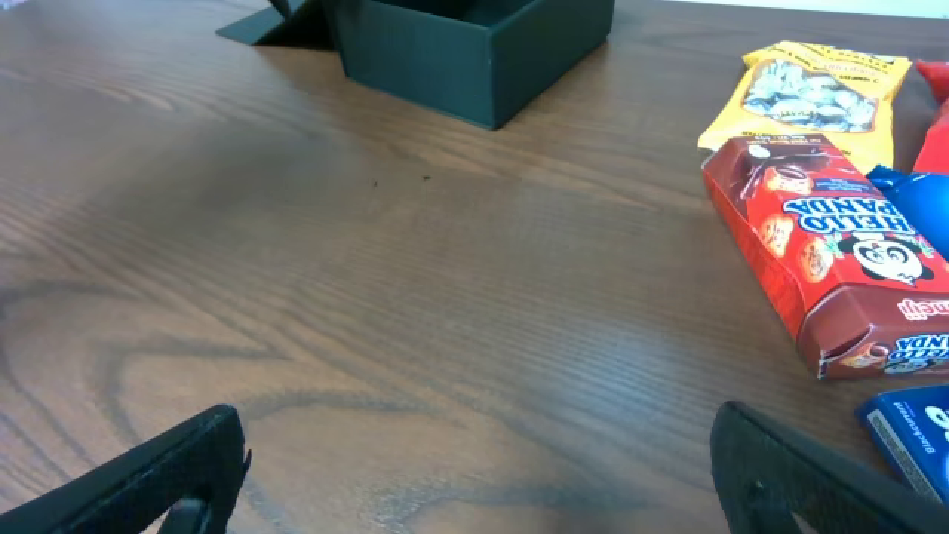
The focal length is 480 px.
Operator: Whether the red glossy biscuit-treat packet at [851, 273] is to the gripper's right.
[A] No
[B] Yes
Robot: B
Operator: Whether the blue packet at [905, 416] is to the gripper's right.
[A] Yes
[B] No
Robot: A
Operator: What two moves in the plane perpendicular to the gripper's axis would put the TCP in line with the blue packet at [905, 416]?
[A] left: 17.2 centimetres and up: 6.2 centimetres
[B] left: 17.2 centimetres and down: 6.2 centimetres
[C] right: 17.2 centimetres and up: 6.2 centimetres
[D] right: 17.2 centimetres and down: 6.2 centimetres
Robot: D
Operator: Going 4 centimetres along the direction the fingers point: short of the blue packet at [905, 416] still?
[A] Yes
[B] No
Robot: A
